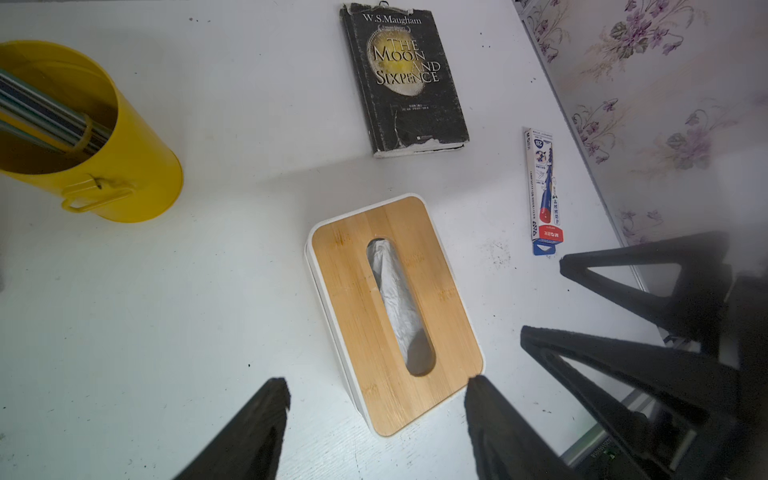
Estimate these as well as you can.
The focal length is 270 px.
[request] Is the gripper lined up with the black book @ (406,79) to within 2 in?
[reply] No
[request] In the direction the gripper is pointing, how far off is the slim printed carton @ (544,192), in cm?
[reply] 35.7 cm or so.
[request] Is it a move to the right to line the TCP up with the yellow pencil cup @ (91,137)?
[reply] No
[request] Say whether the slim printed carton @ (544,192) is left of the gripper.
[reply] No
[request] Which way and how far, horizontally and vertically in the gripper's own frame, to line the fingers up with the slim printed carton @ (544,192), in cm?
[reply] You'd move 26.8 cm to the right and 4.8 cm down.
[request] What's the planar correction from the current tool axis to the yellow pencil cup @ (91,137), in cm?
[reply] The alignment correction needed for the yellow pencil cup @ (91,137) in the end effector's frame is 23.0 cm to the left and 5.8 cm up.
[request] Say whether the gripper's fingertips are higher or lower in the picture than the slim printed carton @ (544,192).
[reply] The gripper's fingertips are lower in the picture.
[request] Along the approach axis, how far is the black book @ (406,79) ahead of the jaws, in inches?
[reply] 15.3 in along the approach axis.
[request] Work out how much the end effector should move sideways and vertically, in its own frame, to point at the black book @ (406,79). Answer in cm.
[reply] The in-plane displacement from the gripper axis to the black book @ (406,79) amounts to 4.0 cm to the right and 10.3 cm up.
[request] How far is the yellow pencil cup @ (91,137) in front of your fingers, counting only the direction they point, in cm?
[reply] Estimated 16.3 cm.
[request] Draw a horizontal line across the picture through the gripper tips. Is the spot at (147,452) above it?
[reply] No.
